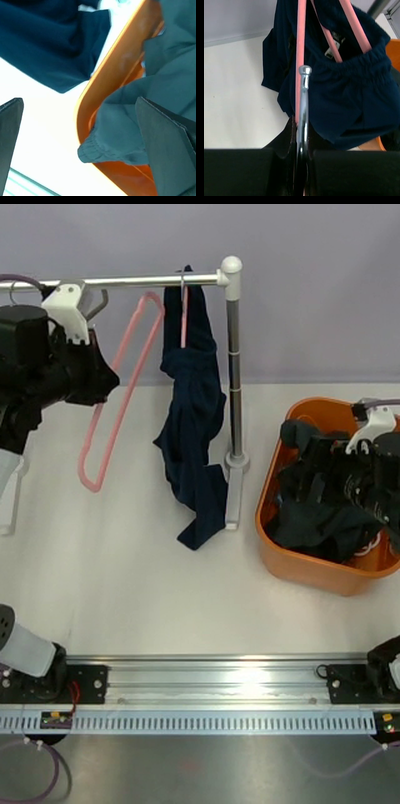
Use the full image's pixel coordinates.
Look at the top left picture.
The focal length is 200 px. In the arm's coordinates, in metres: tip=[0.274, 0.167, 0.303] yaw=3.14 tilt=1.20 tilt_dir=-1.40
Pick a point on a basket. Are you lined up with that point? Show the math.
Basket: pixel (120, 67)
Going straight down, the gripper lands at: (112, 112)
Gap right in the picture ≈ -0.009 m, after correcting for the viewing angle (in raw pixels, the point is right of the landing spot)
Gap up in the picture ≈ 0.082 m
Picture right, in the arm's axes = (cos(yaw), sin(yaw)) = (cos(3.14), sin(3.14)) = (-1.000, 0.002)
Picture up, in the arm's axes = (-sin(yaw), cos(yaw)) = (-0.002, -1.000)
Move = gap right * picture right + gap up * picture up = -0.009 * (-1.000, 0.002) + 0.082 * (-0.002, -1.000) = (0.009, -0.082) m
Goal = tip + move = (0.274, 0.167) + (0.009, -0.082) = (0.283, 0.085) m
Length of the move = sqrt(0.009^2 + (-0.082)^2) = 0.082 m
Lined up (within 0.02 m)? 0.082 >= 0.02, so no
